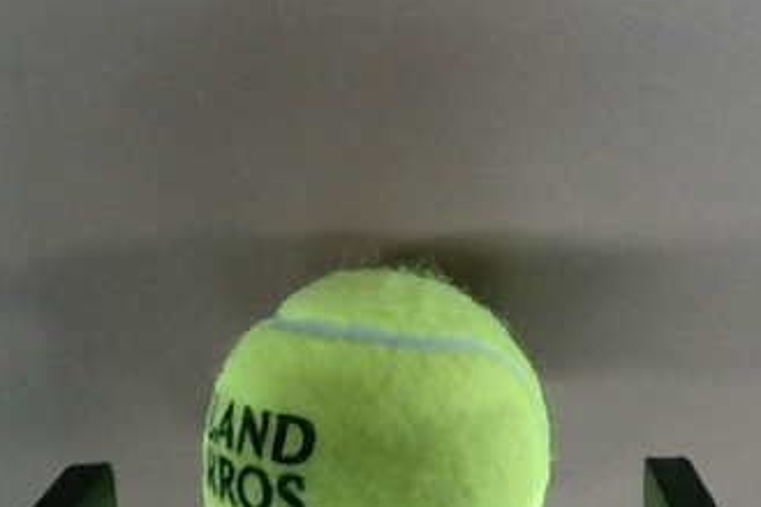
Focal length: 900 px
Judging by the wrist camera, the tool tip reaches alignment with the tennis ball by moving up.
